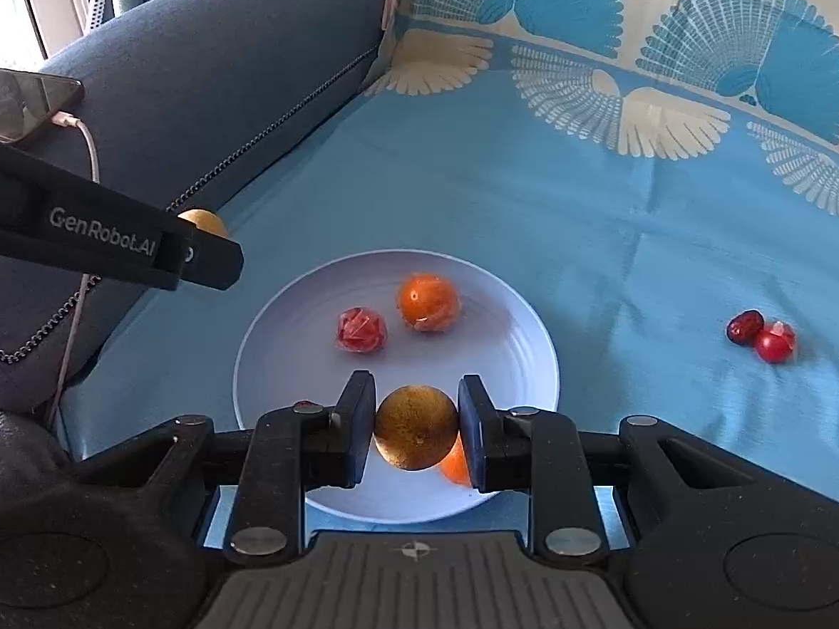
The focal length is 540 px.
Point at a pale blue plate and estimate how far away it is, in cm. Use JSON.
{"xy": [289, 357], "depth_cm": 34.3}
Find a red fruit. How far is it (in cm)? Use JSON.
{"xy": [360, 332], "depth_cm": 33.8}
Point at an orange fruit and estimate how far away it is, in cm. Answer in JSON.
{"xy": [428, 300], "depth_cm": 35.1}
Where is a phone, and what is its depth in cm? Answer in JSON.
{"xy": [0, 104], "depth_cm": 30.2}
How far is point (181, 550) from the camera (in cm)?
5.2
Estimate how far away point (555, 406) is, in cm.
29.8
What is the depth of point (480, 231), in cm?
44.2
